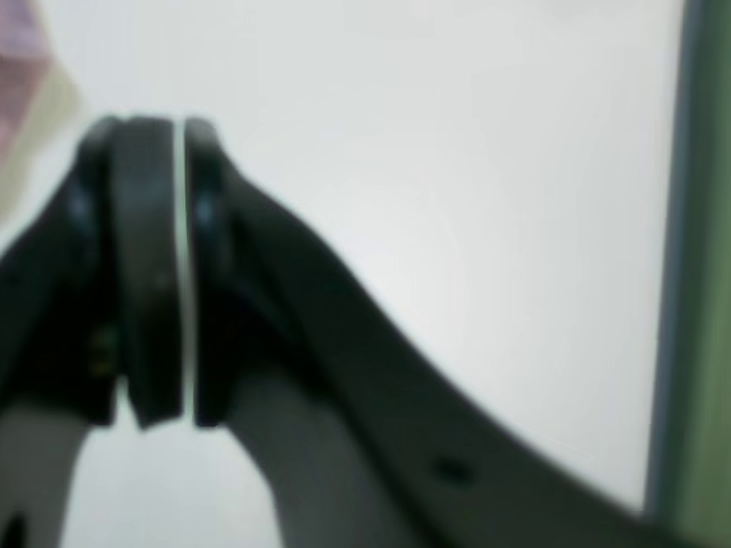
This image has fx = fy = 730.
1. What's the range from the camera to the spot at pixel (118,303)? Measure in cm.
9.1 cm.
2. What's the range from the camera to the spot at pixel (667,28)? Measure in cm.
27.6 cm.
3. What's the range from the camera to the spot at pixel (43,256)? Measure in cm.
8.2 cm.
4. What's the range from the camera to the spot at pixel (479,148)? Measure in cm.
24.2 cm.
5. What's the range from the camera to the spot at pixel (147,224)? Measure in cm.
8.8 cm.
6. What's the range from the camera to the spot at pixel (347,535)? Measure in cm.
7.2 cm.
